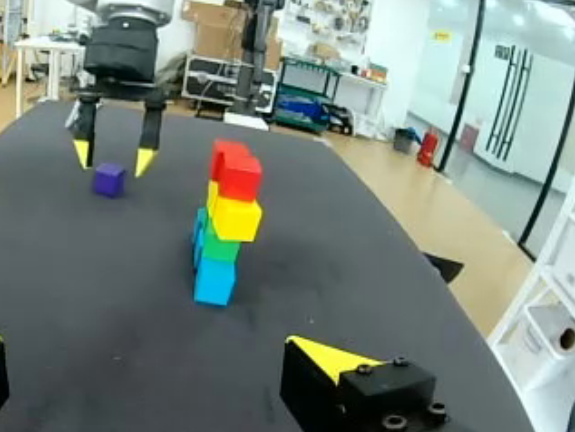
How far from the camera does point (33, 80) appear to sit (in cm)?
335.4

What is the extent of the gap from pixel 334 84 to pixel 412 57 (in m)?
1.366

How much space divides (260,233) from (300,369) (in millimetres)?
369

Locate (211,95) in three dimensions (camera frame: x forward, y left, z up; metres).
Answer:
(3.763, 0.740, 1.243)

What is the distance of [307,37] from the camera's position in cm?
443.0

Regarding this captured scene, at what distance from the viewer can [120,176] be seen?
432 mm

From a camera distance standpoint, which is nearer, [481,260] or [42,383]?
[42,383]

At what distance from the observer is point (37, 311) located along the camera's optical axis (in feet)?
0.806

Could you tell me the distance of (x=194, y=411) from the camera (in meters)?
0.229

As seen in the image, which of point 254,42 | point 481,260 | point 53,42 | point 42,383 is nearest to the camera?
point 42,383

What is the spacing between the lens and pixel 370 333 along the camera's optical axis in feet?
1.192

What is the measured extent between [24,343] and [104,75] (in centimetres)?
30.2

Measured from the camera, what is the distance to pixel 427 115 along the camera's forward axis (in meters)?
4.923

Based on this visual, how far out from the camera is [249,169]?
0.310 metres

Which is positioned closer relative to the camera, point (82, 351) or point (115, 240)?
point (82, 351)

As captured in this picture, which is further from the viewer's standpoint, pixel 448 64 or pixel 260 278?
pixel 448 64

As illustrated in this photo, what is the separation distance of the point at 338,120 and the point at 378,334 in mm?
4565

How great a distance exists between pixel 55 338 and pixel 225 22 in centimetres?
415.6

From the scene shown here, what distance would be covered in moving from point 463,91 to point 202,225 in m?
4.809

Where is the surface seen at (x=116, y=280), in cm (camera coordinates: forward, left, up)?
(31.2, 14.8, -5.9)

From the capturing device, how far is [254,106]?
2859 mm

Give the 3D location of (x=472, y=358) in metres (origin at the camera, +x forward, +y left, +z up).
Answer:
(0.372, -0.218, -0.150)

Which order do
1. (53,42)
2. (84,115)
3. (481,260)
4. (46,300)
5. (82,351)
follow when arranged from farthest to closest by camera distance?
(481,260)
(53,42)
(84,115)
(46,300)
(82,351)
